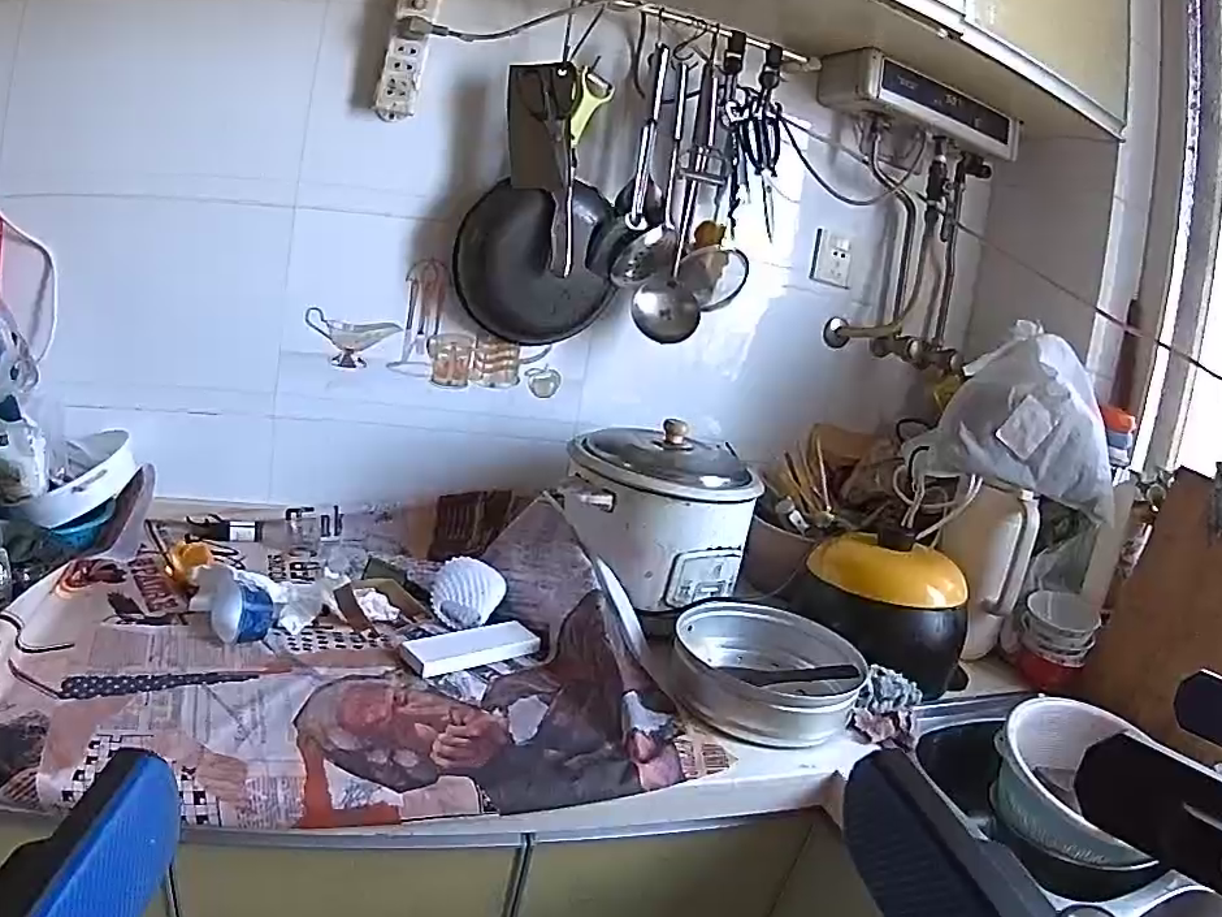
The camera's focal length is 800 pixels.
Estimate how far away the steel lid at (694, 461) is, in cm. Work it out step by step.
True size: about 22.5 cm
Edges: (583, 435), (760, 477)
Apparent size = sqrt((760 - 583)^2 + (477 - 435)^2) = 182 px
Depth = focal length * true size / apparent size = 800 * 22.5 / 182 = 98.9 cm
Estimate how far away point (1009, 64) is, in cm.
76.1
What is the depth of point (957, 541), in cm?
98.6
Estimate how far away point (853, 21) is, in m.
0.80
